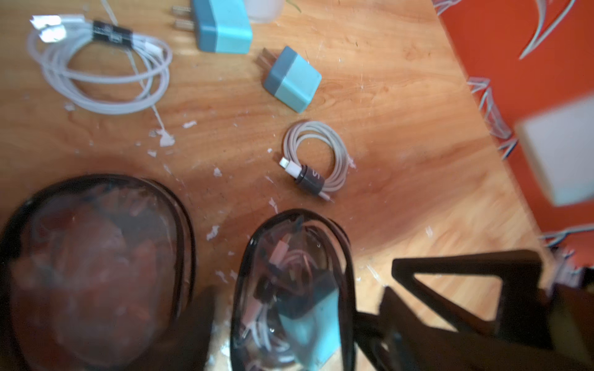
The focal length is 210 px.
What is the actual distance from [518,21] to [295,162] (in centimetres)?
56.6

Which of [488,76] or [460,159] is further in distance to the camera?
[488,76]

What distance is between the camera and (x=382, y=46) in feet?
1.05

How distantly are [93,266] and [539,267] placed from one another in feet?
0.89

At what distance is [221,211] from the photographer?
0.528ft

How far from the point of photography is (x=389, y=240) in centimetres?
22.8

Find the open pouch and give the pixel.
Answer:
[291, 244]

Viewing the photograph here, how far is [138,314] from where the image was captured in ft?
0.42

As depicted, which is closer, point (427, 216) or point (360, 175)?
point (360, 175)

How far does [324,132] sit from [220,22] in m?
0.13

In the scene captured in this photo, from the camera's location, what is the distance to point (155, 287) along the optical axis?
13.3cm

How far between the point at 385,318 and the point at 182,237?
11.3 cm

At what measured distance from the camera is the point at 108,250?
12.8 cm

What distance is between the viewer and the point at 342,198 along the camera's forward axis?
21.4 cm

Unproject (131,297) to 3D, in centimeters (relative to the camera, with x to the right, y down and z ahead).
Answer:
(-10.4, 6.8, 12.7)

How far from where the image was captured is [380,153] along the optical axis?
0.844 feet

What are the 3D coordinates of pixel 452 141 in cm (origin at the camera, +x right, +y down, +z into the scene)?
(24.7, -5.8, 34.0)

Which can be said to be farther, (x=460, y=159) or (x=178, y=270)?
(x=460, y=159)
